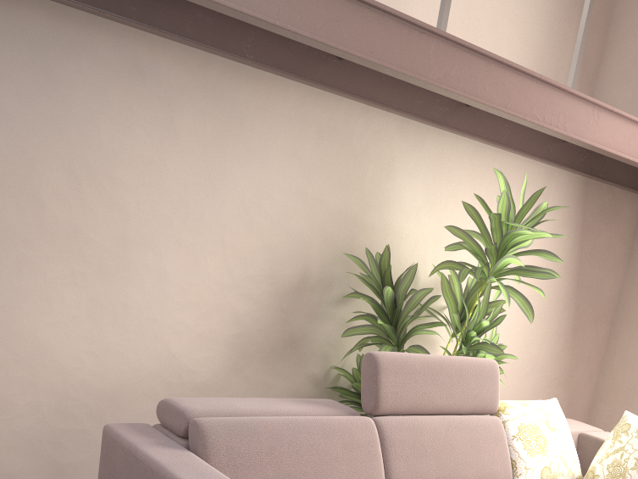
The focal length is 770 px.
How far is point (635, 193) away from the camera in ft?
18.0

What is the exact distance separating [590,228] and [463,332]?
202 cm

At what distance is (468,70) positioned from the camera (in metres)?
3.50

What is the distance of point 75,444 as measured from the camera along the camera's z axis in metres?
3.36

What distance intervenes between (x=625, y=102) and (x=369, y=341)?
237 centimetres

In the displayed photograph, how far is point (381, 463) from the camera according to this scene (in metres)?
2.96

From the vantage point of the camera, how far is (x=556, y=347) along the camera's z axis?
205 inches

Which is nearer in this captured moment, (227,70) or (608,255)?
(227,70)

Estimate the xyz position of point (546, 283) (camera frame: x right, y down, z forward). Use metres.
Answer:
(1.50, 0.28, 5.07)

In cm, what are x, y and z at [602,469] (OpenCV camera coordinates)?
(140, 110, 356)

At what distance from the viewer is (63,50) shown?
10.7 feet

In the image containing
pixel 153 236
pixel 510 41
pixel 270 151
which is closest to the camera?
pixel 153 236

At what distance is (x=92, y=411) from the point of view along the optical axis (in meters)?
3.39

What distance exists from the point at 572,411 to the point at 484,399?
7.57 ft

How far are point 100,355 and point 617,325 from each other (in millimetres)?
3781

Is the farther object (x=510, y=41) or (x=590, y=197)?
(x=590, y=197)

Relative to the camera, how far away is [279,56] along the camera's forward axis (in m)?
3.78

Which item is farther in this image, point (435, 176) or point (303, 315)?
point (435, 176)

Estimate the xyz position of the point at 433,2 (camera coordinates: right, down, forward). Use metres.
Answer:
(0.60, -1.19, 4.40)

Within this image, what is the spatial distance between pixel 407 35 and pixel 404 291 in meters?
1.20

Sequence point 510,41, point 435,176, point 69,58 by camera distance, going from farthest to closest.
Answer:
point 510,41 > point 435,176 > point 69,58

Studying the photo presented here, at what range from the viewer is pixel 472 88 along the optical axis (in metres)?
3.53

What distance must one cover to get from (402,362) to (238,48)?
60.4 inches
